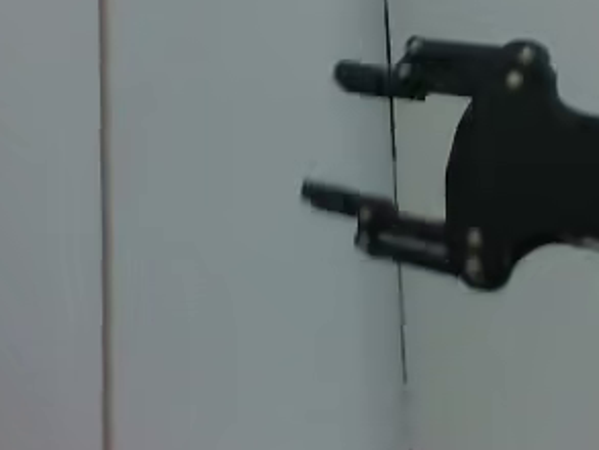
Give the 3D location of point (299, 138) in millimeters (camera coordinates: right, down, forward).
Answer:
(0, -62, 879)

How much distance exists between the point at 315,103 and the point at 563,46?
209 millimetres

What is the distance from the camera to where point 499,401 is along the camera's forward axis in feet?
3.182

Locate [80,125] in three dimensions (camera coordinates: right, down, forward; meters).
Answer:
(-0.116, -0.053, 0.658)

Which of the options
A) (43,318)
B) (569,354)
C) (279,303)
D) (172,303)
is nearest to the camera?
(43,318)

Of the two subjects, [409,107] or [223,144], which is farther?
[409,107]

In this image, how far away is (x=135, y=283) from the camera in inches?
27.05

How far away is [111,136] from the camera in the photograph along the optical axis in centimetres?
68.1

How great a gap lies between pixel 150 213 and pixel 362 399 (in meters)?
0.295

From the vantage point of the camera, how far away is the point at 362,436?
92.6 centimetres

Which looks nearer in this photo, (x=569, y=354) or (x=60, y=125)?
(x=60, y=125)

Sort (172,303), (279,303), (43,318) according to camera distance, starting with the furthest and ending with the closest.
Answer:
(279,303) → (172,303) → (43,318)

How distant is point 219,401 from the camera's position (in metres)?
0.753

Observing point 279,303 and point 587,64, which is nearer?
point 279,303

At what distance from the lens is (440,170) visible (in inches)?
39.75

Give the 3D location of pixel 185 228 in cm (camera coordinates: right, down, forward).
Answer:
(-6.8, 0.2, 73.6)

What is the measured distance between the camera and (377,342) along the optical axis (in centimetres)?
96.5

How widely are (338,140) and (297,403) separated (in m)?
0.209

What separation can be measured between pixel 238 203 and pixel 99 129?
0.145m

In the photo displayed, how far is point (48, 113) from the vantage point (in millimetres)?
636

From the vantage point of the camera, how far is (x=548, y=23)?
974mm

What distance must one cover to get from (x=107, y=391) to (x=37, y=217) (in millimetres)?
102

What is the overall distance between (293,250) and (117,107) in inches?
8.25
